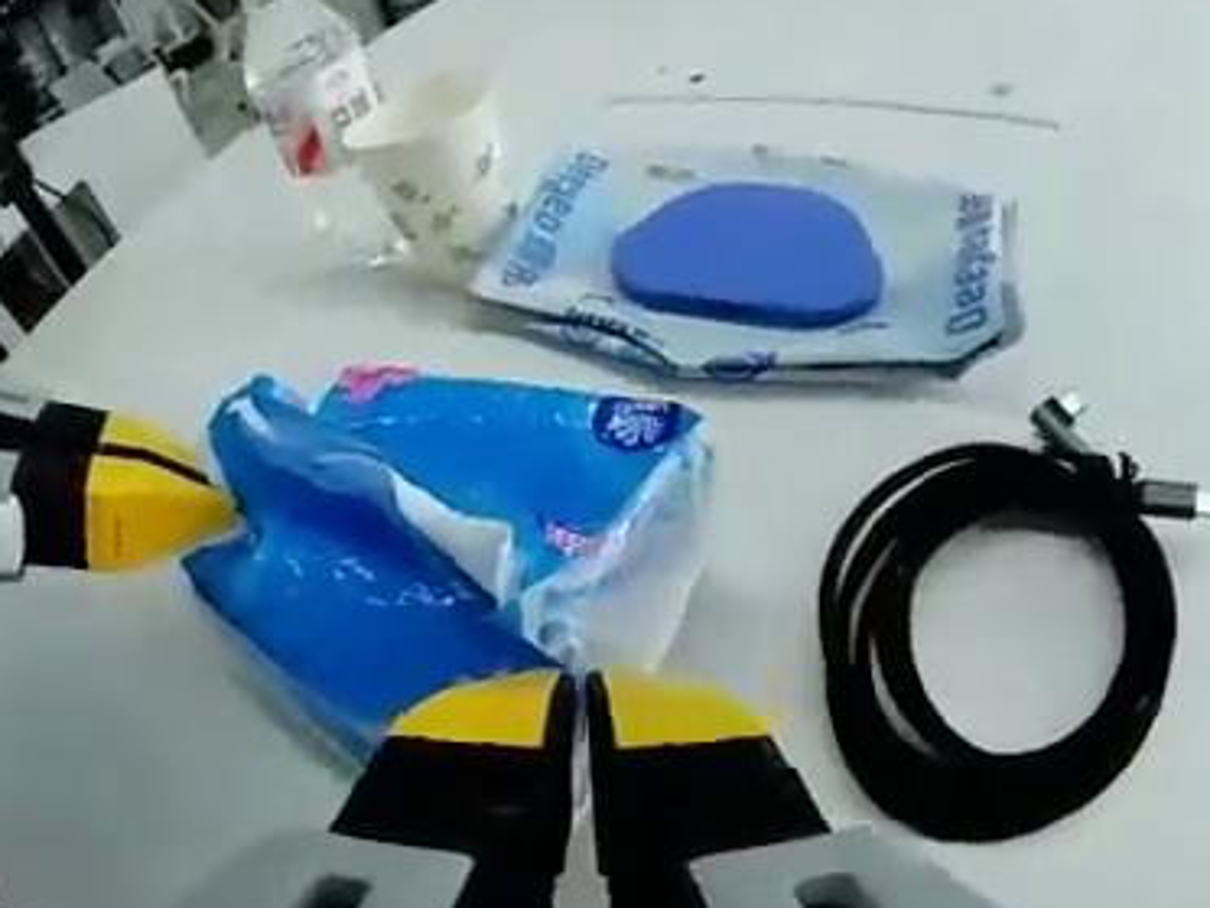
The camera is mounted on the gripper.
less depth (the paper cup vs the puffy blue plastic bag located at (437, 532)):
The puffy blue plastic bag.
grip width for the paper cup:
6.0 cm.
